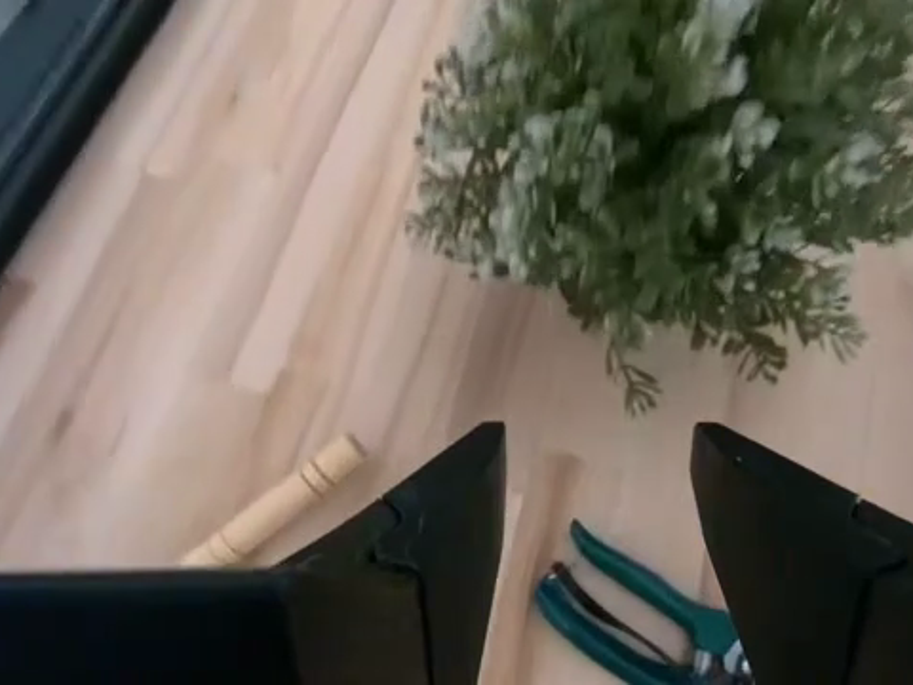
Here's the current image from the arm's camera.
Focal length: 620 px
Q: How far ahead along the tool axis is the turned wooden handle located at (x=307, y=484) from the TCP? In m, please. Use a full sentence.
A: The approach depth from the fingertips to the turned wooden handle located at (x=307, y=484) is about 0.158 m.
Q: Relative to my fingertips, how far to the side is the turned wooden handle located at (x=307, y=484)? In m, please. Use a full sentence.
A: For the fingers to line up with the turned wooden handle located at (x=307, y=484), the hand should shift 0.126 m to the left.
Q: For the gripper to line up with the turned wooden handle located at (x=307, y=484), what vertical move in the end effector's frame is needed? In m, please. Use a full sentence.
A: Looking through the wrist camera, the vertical separation between the gripper's forward line and the turned wooden handle located at (x=307, y=484) is 0.107 m down.
